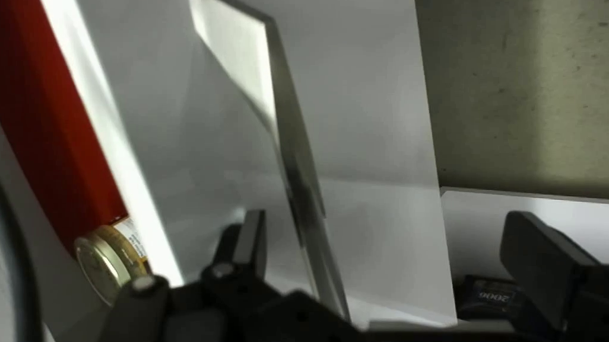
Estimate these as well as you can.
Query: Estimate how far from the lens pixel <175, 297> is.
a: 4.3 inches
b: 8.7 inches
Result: a
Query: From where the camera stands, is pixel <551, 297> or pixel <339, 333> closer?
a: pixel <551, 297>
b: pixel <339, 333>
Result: b
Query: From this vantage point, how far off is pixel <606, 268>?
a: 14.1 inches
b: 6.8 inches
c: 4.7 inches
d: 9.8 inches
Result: c
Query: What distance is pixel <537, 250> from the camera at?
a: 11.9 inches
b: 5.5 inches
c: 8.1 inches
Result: b
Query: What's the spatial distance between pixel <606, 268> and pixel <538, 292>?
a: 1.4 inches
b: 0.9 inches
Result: b
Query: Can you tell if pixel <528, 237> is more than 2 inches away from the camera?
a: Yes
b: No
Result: a
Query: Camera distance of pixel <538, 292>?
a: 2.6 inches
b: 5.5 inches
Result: b
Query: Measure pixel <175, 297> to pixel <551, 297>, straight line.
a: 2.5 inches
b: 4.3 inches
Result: b
